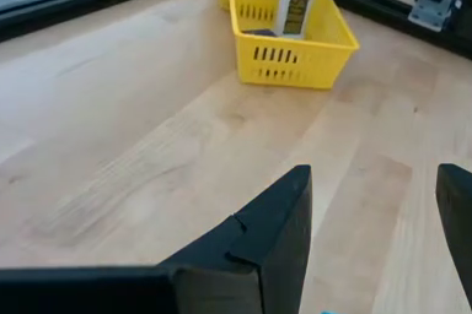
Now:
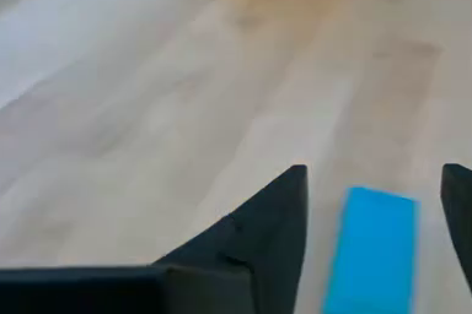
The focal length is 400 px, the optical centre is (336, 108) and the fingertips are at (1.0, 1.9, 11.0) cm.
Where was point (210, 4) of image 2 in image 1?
[203, 93]
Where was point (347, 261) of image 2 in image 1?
out of view
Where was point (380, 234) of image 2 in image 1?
out of view
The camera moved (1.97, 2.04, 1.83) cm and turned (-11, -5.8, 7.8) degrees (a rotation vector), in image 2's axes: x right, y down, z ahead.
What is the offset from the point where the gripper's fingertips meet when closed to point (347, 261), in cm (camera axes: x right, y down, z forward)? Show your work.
Same point in image 1: out of view, so can't triangulate
Depth by eye ≈ 17.0 cm
Right of the camera = (x - centre x) × depth / focal length = (347 - 336) × 17.0 / 400 = 0.5 cm
Down from the camera = (y - centre y) × depth / focal length = (261 - 108) × 17.0 / 400 = 6.5 cm
Offset = (right, down, depth) - fingertips = (0.5, 6.5, 17.0) - (1.0, 1.9, 11.0) = (-0.5, 4.6, 6.0) cm
Between the fingers? no
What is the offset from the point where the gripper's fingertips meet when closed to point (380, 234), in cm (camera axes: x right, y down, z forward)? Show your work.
Same point in image 1: out of view, so can't triangulate
Depth by eye ≈ 18.0 cm
Right of the camera = (x - centre x) × depth / focal length = (380 - 336) × 18.0 / 400 = 2.0 cm
Down from the camera = (y - centre y) × depth / focal length = (234 - 108) × 18.0 / 400 = 5.7 cm
Offset = (right, down, depth) - fingertips = (2.0, 5.7, 18.0) - (1.0, 1.9, 11.0) = (1.0, 3.8, 7.0) cm
Between the fingers? no
